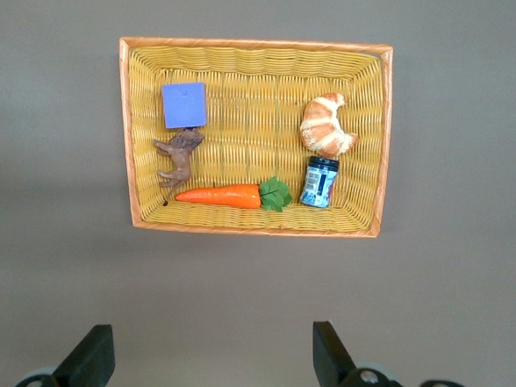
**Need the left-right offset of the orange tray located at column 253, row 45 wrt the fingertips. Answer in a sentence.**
The off-center distance of the orange tray located at column 253, row 45 from the gripper centerline is 3.6cm to the right.

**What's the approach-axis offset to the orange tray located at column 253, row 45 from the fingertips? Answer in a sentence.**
Along the gripper's pointing direction, the orange tray located at column 253, row 45 lies ahead of the fingertips by 34.1cm.

